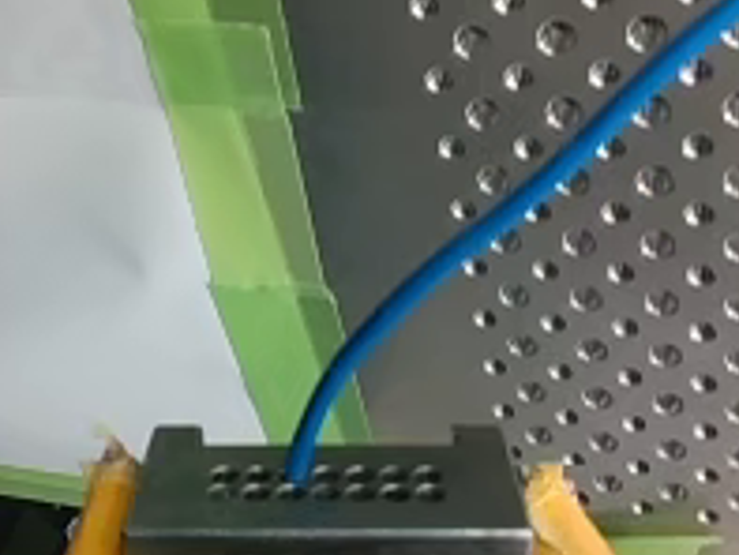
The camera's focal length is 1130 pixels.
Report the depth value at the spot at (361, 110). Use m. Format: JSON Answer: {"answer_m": 0.299}
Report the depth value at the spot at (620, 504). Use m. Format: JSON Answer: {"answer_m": 0.375}
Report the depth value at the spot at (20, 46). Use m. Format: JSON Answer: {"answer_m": 0.329}
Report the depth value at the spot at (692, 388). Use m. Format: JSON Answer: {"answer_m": 0.329}
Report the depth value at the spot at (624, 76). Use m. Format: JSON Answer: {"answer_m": 0.269}
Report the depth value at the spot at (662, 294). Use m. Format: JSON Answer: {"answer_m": 0.314}
